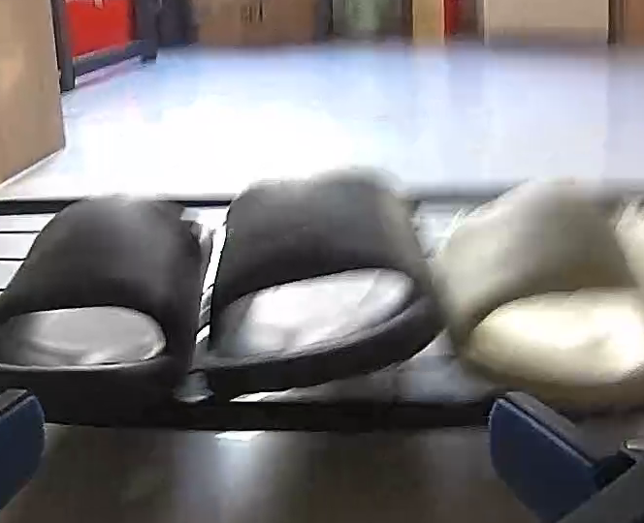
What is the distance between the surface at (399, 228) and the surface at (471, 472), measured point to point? The direct distance between the surface at (399, 228) and the surface at (471, 472) works out to 0.126m.
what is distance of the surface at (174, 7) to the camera The distance from the camera to the surface at (174, 7) is 2.767m.
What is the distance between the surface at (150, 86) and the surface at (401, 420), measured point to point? The Euclidean distance from the surface at (150, 86) to the surface at (401, 420) measures 1.581m.
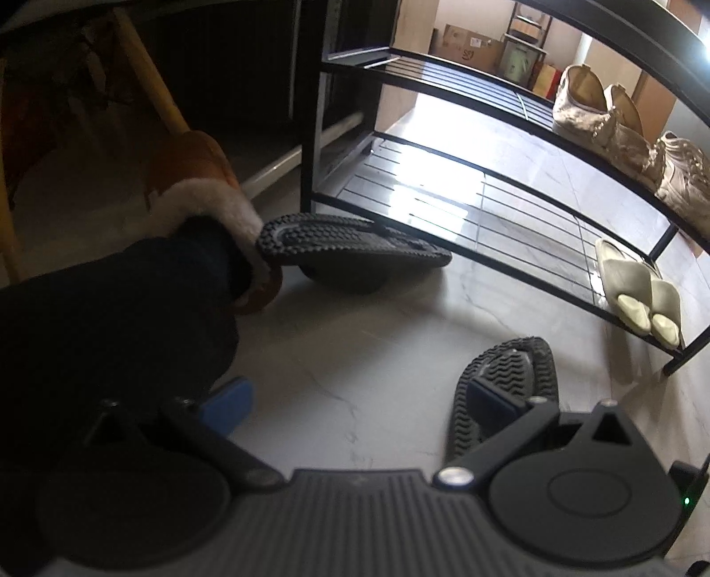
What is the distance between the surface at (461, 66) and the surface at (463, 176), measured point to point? The direct distance between the surface at (461, 66) and the surface at (463, 176) works out to 0.267m.
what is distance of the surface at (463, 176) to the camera The distance from the camera to the surface at (463, 176) is 0.694m.
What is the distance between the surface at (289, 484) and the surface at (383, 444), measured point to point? The Euclidean distance from the surface at (289, 484) to the surface at (383, 444) measures 0.291m.
